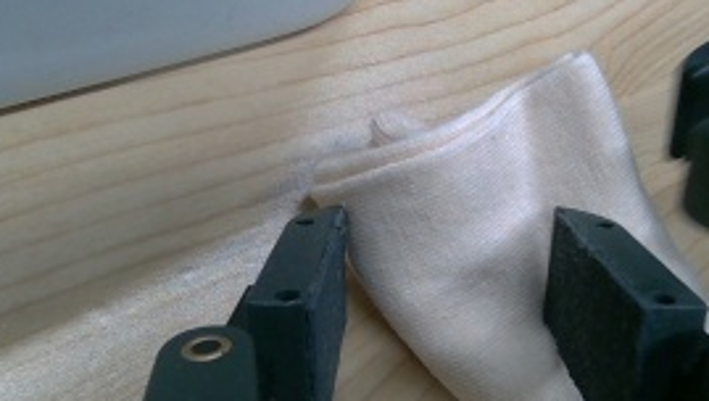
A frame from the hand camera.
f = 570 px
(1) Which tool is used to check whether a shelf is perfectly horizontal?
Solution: A spirit level
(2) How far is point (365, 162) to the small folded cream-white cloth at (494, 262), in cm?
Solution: Roughly 2.8 centimetres.
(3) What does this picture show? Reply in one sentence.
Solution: A pale, cream-coloured folded cloth lies on a light wooden surface between the dark jaws of a gripper.
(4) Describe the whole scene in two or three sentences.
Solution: Two dark gripper jaws reach in from the bottom of the view, with a folded cream cloth between them. The cloth rests on a light wooden surface with visible grain. Part of a smooth, pale grey object with a rounded corner shows at the top left.
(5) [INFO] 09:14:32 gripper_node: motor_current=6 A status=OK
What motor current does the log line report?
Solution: The log line reports a motor current of 6 A.
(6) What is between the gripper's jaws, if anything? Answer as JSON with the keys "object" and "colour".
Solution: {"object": "folded cloth", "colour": "cream"}
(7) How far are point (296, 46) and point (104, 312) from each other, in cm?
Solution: Just about 7.8 centimetres.
